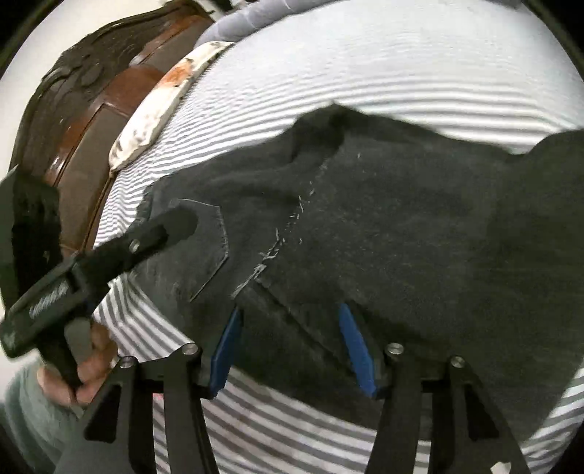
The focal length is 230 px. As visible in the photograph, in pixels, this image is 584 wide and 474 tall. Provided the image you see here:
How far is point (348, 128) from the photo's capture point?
0.567 feet

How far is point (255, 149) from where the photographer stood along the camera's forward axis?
227 millimetres

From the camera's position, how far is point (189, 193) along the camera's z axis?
26.7 centimetres

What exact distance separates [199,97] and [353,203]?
0.573m

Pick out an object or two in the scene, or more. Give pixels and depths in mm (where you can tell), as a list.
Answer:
- pants (365, 226): 143 mm
- pale green sleeve (26, 419)

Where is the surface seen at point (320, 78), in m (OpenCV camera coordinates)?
(0.039, -0.222, 0.232)

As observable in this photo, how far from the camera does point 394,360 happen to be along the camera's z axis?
68 mm

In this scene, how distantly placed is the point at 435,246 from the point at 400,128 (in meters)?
0.103

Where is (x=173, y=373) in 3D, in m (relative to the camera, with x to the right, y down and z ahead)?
(-0.041, 0.044, 0.062)

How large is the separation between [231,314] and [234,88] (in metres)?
0.441

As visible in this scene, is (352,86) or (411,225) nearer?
(411,225)

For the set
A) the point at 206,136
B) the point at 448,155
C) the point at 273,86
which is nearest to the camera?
the point at 448,155

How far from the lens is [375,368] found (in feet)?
0.220

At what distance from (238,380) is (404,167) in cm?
21.1

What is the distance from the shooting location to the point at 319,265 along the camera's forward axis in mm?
152

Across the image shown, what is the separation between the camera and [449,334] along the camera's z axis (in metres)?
0.095

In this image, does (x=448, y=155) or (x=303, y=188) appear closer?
(x=448, y=155)

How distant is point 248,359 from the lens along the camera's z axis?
15.8 centimetres
